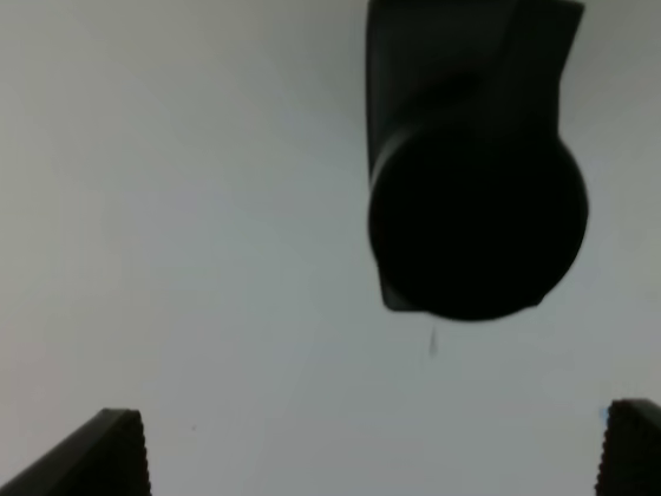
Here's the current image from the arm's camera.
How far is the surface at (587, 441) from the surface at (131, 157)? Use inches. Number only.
7.6

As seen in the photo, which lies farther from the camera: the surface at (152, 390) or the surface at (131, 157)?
surface at (152, 390)

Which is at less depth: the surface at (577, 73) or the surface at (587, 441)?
surface at (577, 73)

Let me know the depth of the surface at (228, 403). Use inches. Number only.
11.0

